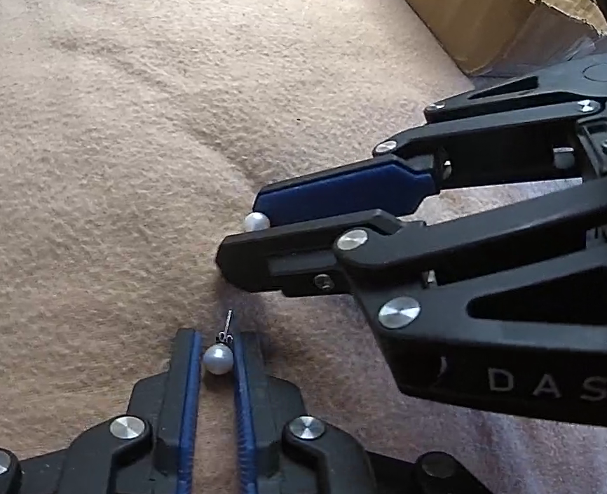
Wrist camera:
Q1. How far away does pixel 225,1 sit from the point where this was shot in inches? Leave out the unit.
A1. 7.2

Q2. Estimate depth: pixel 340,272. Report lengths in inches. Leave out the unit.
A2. 3.9

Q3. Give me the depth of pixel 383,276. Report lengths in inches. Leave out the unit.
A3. 3.2

